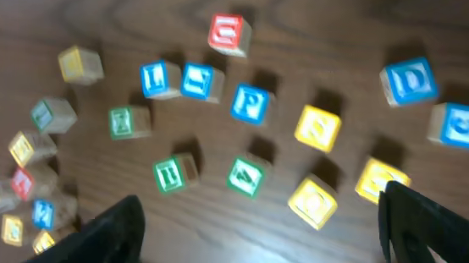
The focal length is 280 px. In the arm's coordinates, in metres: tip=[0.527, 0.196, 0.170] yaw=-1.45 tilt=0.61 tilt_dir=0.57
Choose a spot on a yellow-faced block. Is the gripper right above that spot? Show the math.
Yellow-faced block: pixel (380, 172)
Going straight down, the gripper lands at: (308, 169)
Gap right in the picture ≈ 0.059 m
Gap up in the picture ≈ 0.002 m
Picture right, in the arm's axes = (cos(yaw), sin(yaw)) = (cos(-1.45), sin(-1.45)) = (0.121, -0.993)
Picture up, in the arm's axes = (-sin(yaw), cos(yaw)) = (0.993, 0.121)
Move = gap right × picture right + gap up × picture up = 0.059 × (0.121, -0.993) + 0.002 × (0.993, 0.121) = (0.009, -0.058) m
New position = tip + move = (0.527, 0.196) + (0.009, -0.058) = (0.536, 0.138) m
Distance to move = √(0.009² + (-0.058)²) = 0.059 m
Lined up (within 0.02 m)? 0.059 ≥ 0.02, so no
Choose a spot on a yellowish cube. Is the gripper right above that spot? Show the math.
Yellowish cube: pixel (318, 127)
Going straight down, the gripper lands at: (308, 169)
Gap right in the picture ≈ 0.013 m
Gap up in the picture ≈ 0.039 m
Picture right, in the arm's axes = (cos(yaw), sin(yaw)) = (cos(-1.45), sin(-1.45)) = (0.121, -0.993)
Picture up, in the arm's axes = (-sin(yaw), cos(yaw)) = (0.993, 0.121)
Move = gap right × picture right + gap up × picture up = 0.013 × (0.121, -0.993) + 0.039 × (0.993, 0.121) = (0.040, -0.008) m
New position = tip + move = (0.527, 0.196) + (0.040, -0.008) = (0.567, 0.188) m
Distance to move = √(0.040² + (-0.008)²) = 0.041 m
Lined up (within 0.02 m)? 0.041 ≥ 0.02, so no
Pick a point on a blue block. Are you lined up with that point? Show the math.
Blue block: pixel (408, 81)
Going straight down, the gripper lands at: (308, 169)
Gap right in the picture ≈ 0.081 m
Gap up in the picture ≈ 0.073 m
Picture right, in the arm's axes = (cos(yaw), sin(yaw)) = (cos(-1.45), sin(-1.45)) = (0.121, -0.993)
Picture up, in the arm's axes = (-sin(yaw), cos(yaw)) = (0.993, 0.121)
Move = gap right × picture right + gap up × picture up = 0.081 × (0.121, -0.993) + 0.073 × (0.993, 0.121) = (0.082, -0.072) m
New position = tip + move = (0.527, 0.196) + (0.082, -0.072) = (0.609, 0.124) m
Distance to move = √(0.082² + (-0.072)²) = 0.109 m
Lined up (within 0.02 m)? 0.109 ≥ 0.02, so no
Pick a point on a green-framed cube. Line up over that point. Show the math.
Green-framed cube: pixel (130, 117)
Going straight down, the gripper lands at: (308, 169)
Gap right in the picture ≈ -0.178 m
Gap up in the picture ≈ 0.051 m
Picture right, in the arm's axes = (cos(yaw), sin(yaw)) = (cos(-1.45), sin(-1.45)) = (0.121, -0.993)
Picture up, in the arm's axes = (-sin(yaw), cos(yaw)) = (0.993, 0.121)
Move = gap right × picture right + gap up × picture up = -0.178 × (0.121, -0.993) + 0.051 × (0.993, 0.121) = (0.029, 0.183) m
New position = tip + move = (0.527, 0.196) + (0.029, 0.183) = (0.556, 0.379) m
Distance to move = √(0.029² + 0.183²) = 0.185 m
Lined up before the move (within 0.02 m)? 0.185 ≥ 0.02, so no
